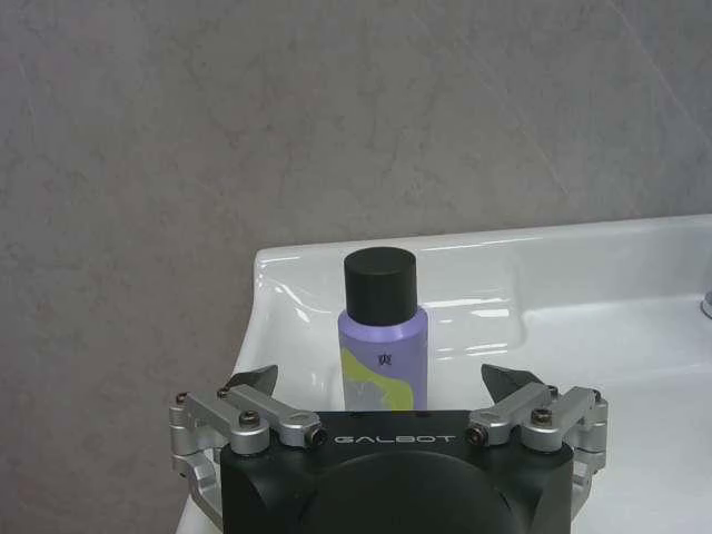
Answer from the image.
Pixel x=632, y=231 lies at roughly 36.6 cm from the camera.
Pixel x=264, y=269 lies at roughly 35.3 cm from the camera.
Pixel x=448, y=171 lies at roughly 36.1 cm from the camera.
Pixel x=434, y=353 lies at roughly 34.1 cm from the camera.
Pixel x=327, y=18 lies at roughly 31.1 cm from the camera.
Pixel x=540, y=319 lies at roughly 36.9 cm from the camera.
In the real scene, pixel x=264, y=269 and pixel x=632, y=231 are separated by 31.0 cm, point to point.
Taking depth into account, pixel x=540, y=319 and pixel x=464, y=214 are 11.0 cm apart.
